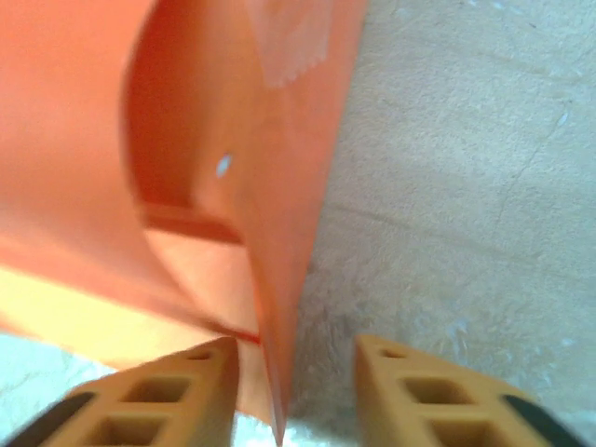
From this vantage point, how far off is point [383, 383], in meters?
0.069 meters

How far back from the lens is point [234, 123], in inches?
3.8 inches

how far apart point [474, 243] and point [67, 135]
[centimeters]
11.8 centimeters

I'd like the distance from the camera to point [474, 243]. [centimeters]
9.5 centimeters

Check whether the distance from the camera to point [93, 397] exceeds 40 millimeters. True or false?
true

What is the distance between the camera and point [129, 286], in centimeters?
11.3 centimeters

